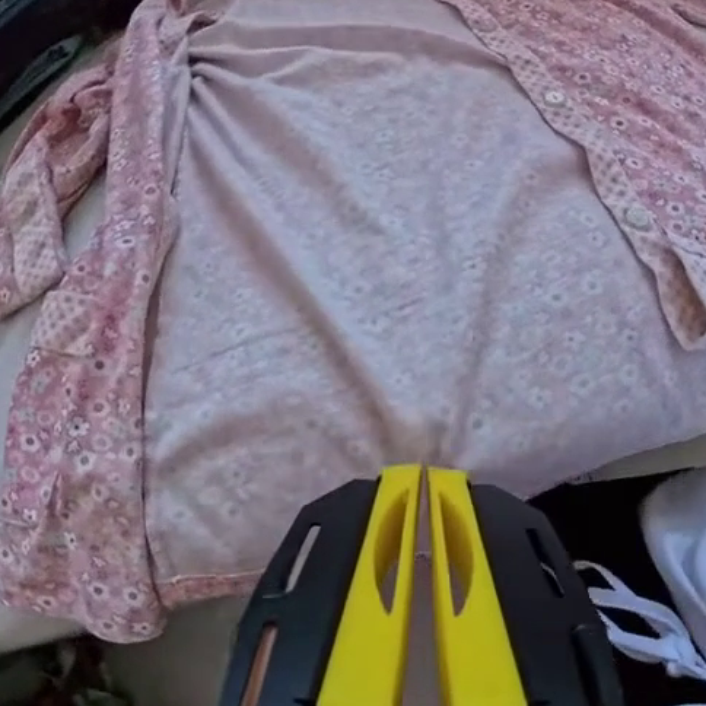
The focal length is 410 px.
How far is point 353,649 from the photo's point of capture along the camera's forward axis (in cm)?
6.1

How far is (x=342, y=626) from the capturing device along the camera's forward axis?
66 millimetres

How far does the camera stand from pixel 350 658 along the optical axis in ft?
0.193

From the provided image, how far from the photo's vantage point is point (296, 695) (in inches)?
2.07

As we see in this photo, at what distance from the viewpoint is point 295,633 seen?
0.064m

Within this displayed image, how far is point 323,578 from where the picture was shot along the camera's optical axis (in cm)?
7.7

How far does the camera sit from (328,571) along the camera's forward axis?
0.259 feet

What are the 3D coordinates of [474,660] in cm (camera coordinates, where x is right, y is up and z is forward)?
(2.0, -5.3, 5.5)

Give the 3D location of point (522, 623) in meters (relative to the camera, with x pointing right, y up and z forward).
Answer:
(0.031, -0.050, 0.061)

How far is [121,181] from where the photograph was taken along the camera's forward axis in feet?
0.814

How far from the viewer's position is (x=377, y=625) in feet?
0.214

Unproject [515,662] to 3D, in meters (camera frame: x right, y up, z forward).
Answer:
(0.027, -0.053, 0.054)
